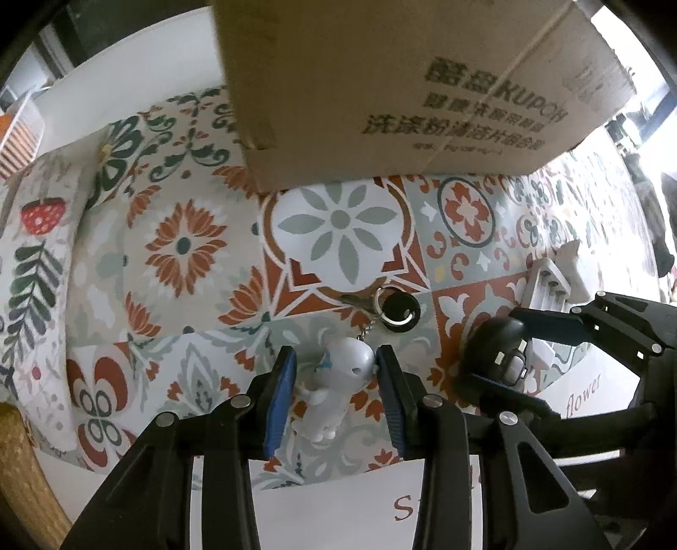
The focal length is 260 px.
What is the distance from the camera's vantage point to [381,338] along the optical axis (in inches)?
5.46

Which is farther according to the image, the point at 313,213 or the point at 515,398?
the point at 313,213

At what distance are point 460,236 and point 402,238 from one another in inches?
1.74

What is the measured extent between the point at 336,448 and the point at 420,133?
171 mm

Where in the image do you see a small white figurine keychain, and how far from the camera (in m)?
[338,380], 0.104 m

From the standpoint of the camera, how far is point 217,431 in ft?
0.205

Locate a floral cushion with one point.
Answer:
[33,262]

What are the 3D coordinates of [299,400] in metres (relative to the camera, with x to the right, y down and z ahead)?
(-0.019, 0.060, 0.127)

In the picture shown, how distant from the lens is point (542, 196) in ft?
0.591

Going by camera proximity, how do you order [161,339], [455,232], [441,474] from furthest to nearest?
[455,232] → [161,339] → [441,474]

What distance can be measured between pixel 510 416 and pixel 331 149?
0.427 feet

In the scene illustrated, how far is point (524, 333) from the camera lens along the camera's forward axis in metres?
0.120

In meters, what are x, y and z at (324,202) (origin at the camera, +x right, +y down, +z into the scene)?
(-0.006, -0.050, 0.145)

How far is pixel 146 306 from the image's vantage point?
12.2cm

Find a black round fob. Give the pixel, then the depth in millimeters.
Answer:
(397,311), 137 millimeters

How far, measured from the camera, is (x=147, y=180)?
132 millimetres

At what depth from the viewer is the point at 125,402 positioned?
0.110 metres

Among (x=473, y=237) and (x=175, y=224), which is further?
(x=473, y=237)

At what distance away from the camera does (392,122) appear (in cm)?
9.5

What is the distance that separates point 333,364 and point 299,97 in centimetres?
10.4
